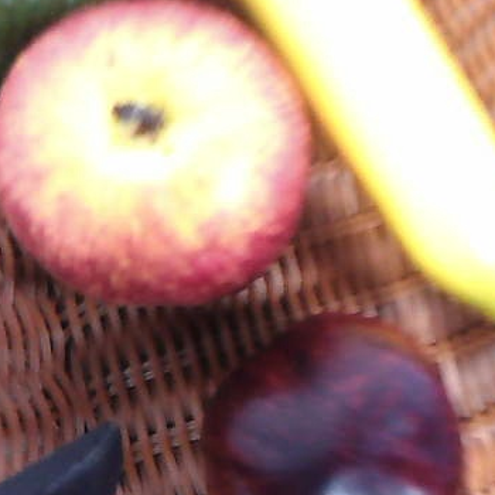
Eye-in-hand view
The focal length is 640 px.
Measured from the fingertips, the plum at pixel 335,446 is 0.2 inches away.
